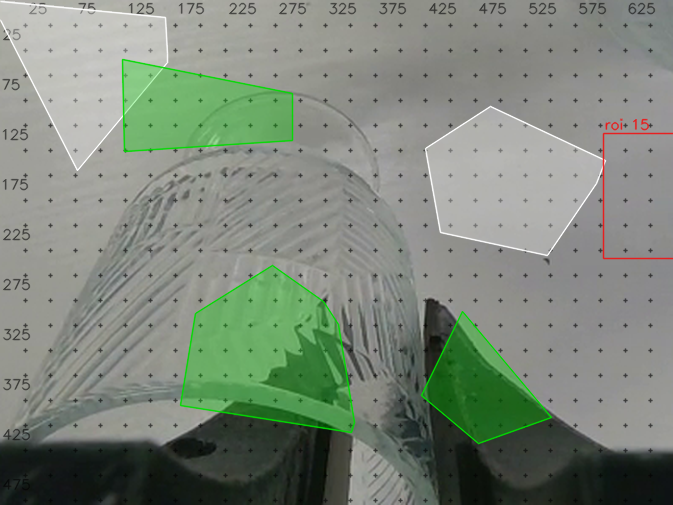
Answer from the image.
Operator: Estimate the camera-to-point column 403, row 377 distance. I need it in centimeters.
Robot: roughly 11.1 cm
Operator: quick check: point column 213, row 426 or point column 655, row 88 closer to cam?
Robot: point column 213, row 426
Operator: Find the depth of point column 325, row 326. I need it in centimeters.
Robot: roughly 10.6 cm
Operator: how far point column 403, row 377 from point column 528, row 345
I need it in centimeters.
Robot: roughly 19.0 cm
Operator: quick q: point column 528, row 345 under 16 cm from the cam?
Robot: no
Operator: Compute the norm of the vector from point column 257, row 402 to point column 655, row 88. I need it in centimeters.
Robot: roughly 20.7 cm
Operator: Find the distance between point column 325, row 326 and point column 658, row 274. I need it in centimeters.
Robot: roughly 21.1 cm
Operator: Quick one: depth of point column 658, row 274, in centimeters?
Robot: roughly 26.6 cm
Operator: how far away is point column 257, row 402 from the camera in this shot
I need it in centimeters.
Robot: roughly 9.2 cm
